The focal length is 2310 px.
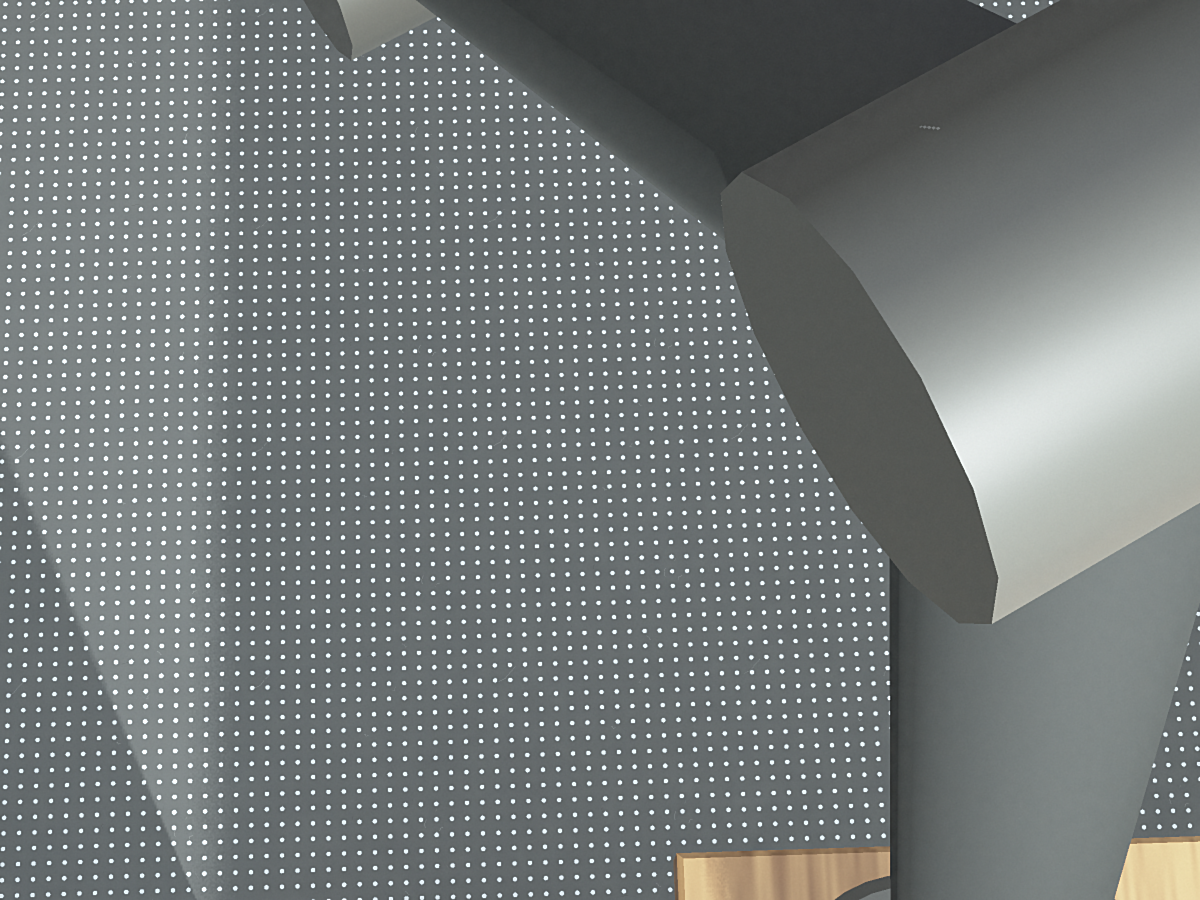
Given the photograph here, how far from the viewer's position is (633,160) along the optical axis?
0.359 meters

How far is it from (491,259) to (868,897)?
1.067m

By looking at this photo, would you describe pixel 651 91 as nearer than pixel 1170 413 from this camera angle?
No

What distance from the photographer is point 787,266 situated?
268 mm

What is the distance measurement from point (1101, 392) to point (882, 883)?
47.1cm

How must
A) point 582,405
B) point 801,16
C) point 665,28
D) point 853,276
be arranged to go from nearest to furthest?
point 853,276, point 801,16, point 665,28, point 582,405

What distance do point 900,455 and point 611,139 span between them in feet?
0.376

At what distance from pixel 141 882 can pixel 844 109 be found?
4.542ft

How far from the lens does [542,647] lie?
5.359 feet

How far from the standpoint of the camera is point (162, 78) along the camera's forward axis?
5.737 ft

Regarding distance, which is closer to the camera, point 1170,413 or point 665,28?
point 1170,413

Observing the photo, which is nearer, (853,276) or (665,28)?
(853,276)

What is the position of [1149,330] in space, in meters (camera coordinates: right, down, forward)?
(0.059, -0.013, 0.247)

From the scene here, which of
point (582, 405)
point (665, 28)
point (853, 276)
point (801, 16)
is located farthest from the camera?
point (582, 405)

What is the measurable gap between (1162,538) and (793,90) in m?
0.075

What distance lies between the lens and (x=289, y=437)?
5.490ft

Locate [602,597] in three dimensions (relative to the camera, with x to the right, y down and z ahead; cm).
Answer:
(0.2, 10.5, 164.4)

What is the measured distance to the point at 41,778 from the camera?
160.5cm

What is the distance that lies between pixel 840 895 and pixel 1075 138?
18.85 inches

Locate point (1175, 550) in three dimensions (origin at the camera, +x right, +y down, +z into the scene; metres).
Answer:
(0.075, 0.013, 0.300)

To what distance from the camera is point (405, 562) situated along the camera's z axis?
1.649 metres

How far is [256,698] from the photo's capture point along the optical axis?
5.320 feet

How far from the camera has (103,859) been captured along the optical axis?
159.0 cm
